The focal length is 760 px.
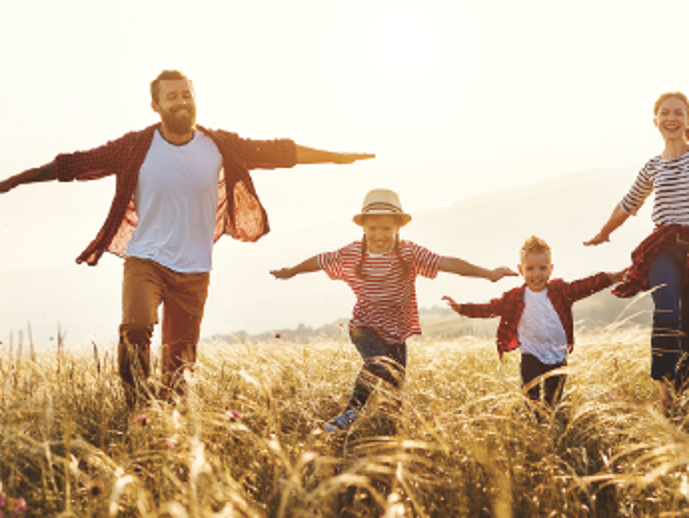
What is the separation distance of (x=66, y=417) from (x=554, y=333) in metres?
3.02

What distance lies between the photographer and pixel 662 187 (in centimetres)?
531

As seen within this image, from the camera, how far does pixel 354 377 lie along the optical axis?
607 centimetres

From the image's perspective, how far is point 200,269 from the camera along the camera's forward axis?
18.8ft

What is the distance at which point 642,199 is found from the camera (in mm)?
5560

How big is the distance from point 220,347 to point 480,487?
6.67 metres

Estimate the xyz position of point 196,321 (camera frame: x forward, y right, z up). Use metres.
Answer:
(5.80, -1.10, -0.46)

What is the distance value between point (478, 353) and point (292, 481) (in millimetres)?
4948

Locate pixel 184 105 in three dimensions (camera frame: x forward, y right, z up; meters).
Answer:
(5.66, -1.16, 1.12)

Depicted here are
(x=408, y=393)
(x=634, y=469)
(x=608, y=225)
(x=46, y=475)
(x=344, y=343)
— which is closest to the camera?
(x=634, y=469)

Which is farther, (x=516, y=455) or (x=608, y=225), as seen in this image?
(x=608, y=225)

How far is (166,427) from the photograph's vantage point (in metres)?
3.96

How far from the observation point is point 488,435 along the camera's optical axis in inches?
143

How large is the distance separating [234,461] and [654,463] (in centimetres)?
201

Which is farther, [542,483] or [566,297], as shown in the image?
[566,297]

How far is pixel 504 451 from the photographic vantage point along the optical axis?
350cm

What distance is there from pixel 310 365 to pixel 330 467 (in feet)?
7.96

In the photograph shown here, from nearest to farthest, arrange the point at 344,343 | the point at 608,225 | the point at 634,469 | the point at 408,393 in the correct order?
the point at 634,469, the point at 408,393, the point at 608,225, the point at 344,343

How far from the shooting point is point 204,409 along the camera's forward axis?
464cm

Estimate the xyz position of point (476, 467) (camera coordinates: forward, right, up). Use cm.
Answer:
(335, 59, -93)

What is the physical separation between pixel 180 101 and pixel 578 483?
394 centimetres

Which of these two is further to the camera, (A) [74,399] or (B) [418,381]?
(B) [418,381]

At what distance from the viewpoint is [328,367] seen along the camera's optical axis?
6343 mm
